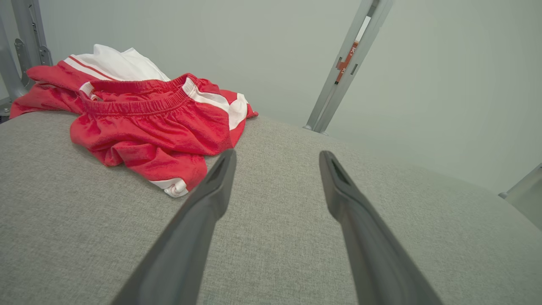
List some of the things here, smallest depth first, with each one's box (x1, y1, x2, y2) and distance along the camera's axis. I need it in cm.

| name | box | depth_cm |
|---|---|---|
| metal frame post | [312, 0, 393, 133] | 58.6 |
| metal frame post | [304, 0, 373, 130] | 70.2 |

